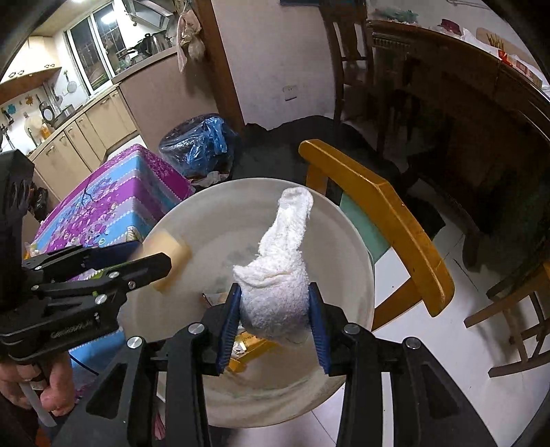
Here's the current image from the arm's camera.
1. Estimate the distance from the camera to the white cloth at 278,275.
10.5 cm
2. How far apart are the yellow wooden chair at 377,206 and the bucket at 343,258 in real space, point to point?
6.7 cm
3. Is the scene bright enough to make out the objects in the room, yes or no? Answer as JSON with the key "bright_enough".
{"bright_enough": "yes"}
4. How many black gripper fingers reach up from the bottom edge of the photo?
Two
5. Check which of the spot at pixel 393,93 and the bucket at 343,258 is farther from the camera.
the spot at pixel 393,93
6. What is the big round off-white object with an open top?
A bucket or bin
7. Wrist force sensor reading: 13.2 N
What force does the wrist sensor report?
The wrist sensor reports a force of 13.2 N.
